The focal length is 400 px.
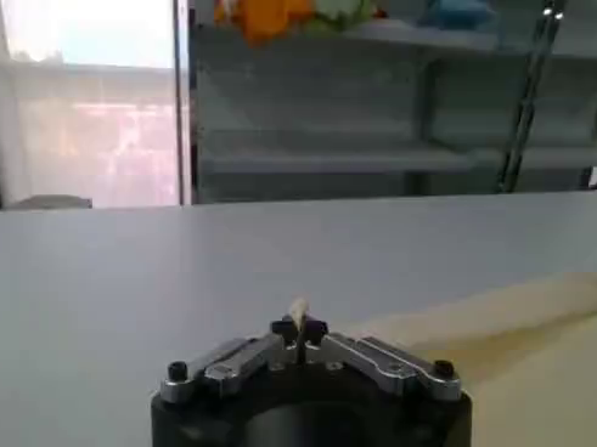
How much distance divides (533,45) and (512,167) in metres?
0.334

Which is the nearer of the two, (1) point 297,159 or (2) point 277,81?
(1) point 297,159

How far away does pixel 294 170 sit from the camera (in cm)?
112.7

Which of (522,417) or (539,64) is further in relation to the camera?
(539,64)

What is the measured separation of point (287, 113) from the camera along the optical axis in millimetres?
1431

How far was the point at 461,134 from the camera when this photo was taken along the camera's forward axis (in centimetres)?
165.3

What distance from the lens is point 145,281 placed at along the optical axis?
344 mm

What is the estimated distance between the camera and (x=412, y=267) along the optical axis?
41.0 centimetres

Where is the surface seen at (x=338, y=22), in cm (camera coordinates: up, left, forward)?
(49.1, -9.6, 99.0)

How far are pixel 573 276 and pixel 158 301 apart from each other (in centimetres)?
39.8

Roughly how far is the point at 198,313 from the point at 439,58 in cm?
148.9

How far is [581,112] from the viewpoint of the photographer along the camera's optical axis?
6.121 feet

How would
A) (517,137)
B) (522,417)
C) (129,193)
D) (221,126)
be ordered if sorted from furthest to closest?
(129,193), (221,126), (517,137), (522,417)

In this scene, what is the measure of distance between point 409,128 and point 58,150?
1328 mm

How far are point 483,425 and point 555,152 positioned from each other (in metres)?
1.617

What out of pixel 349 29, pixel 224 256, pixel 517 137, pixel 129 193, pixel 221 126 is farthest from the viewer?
pixel 129 193

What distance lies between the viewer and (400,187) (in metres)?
1.653

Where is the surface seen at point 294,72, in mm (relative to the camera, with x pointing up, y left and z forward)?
(520, 15, 1387)

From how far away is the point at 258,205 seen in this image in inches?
21.71

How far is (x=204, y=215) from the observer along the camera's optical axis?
502 millimetres

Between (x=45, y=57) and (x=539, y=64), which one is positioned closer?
(x=539, y=64)

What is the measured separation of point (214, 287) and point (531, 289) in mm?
289

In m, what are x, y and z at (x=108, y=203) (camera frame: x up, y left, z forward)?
(0.078, 0.738, 1.512)
